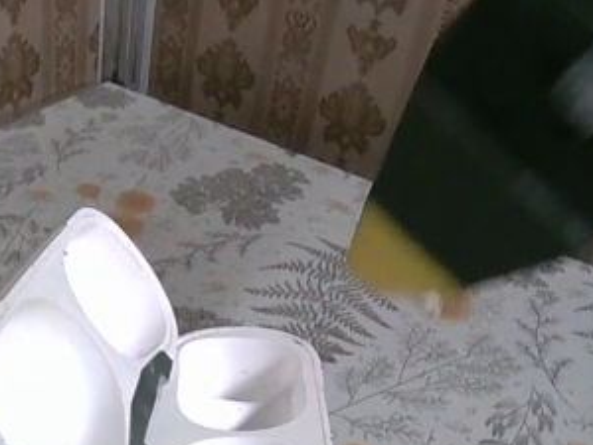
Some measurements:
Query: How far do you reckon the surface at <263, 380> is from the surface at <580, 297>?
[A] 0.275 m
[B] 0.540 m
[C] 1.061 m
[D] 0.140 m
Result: B
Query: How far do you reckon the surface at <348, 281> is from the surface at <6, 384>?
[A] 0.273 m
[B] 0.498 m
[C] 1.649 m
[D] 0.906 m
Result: B
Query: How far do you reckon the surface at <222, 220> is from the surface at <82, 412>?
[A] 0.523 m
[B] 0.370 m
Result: A
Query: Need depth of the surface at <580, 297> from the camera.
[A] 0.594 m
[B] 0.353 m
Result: A
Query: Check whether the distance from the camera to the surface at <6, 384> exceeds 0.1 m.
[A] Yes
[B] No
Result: B
